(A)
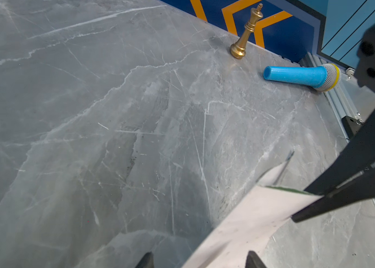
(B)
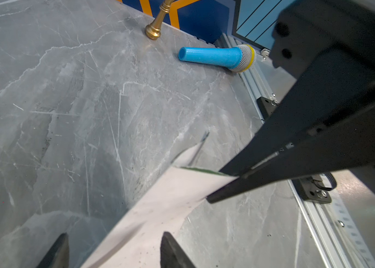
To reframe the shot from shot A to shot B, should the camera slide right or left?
Right.
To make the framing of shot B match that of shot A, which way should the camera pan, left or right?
Left.
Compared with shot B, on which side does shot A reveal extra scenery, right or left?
Left.
